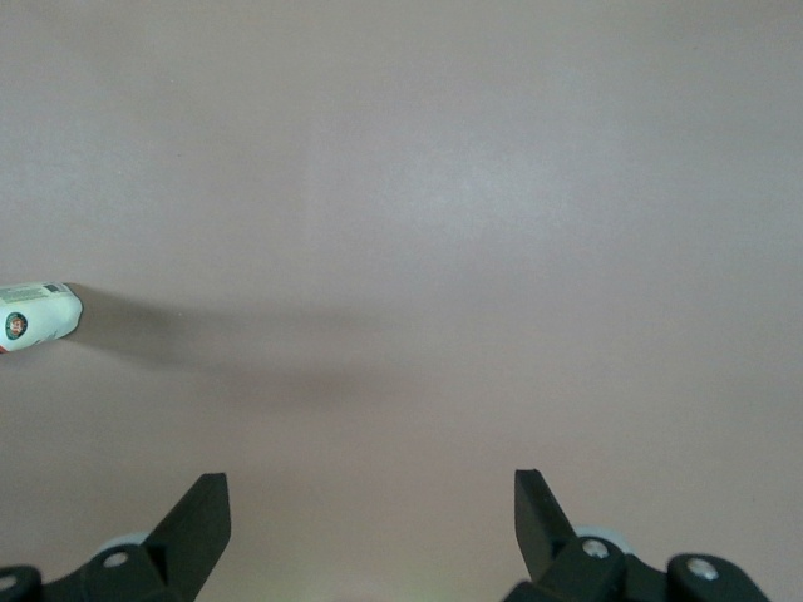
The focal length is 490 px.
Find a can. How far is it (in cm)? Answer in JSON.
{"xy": [39, 316], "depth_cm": 53.6}
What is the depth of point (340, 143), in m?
0.599
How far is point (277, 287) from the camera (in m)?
0.620
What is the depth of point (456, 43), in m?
0.585
